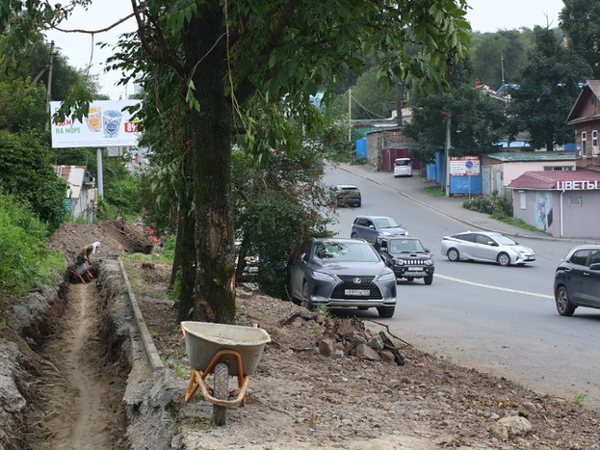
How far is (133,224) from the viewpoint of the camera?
43.3m

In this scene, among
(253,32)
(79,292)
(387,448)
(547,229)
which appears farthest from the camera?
(547,229)

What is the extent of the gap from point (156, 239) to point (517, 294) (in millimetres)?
14520

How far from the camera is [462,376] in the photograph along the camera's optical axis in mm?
11236

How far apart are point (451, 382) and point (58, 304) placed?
1106 cm

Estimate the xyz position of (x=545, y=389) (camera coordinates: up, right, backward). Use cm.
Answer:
(-219, 326, -1146)

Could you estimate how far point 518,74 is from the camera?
224 feet

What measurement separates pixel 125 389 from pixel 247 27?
469 centimetres

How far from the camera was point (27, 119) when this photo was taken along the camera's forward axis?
43.7 m

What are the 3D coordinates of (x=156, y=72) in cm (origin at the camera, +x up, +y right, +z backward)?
(223, -211, -1248)

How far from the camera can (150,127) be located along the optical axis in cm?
1407

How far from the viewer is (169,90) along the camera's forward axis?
40.2 feet

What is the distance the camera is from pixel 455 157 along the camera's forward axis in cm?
6741

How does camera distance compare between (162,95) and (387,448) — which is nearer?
(387,448)

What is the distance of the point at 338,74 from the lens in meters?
9.90

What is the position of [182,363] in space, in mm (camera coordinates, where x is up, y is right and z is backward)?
(-1618, -1371, -9857)

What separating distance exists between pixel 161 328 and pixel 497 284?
694 inches

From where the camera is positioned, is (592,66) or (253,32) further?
(592,66)

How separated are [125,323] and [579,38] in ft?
208

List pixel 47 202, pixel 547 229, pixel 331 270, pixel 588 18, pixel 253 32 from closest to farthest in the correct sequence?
1. pixel 253 32
2. pixel 331 270
3. pixel 47 202
4. pixel 547 229
5. pixel 588 18

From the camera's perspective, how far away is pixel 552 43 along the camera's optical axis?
222 feet

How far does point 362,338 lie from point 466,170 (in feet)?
181
